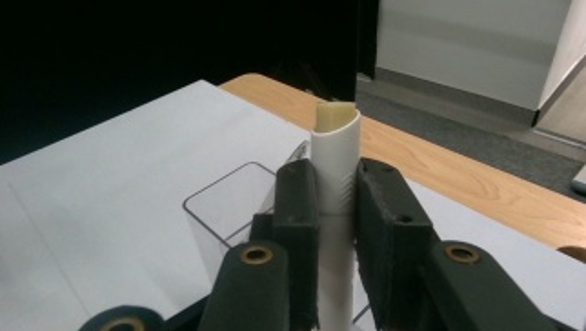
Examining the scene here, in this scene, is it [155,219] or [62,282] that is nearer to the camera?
[62,282]

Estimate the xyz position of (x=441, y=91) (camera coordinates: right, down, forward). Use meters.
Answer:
(0.646, -0.321, 1.712)

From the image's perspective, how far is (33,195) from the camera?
431 millimetres

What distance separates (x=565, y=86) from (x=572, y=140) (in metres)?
0.416

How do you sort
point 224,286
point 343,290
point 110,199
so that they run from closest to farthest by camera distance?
1. point 224,286
2. point 343,290
3. point 110,199

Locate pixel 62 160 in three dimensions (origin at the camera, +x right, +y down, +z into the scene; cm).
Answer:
(-27.8, -0.5, 47.8)

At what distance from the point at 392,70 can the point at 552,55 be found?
2.173ft

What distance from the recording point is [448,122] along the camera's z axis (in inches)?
63.05

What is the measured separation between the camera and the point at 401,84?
1.836 m

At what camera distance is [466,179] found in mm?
424

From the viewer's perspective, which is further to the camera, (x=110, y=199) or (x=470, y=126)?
(x=470, y=126)

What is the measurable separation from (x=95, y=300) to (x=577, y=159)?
156.4 centimetres

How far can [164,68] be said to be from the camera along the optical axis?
102.7 cm

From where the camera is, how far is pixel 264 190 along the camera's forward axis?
28.0cm

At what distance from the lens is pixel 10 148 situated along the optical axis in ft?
2.671

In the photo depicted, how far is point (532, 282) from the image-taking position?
29.5cm

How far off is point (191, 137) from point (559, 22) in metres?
1.355

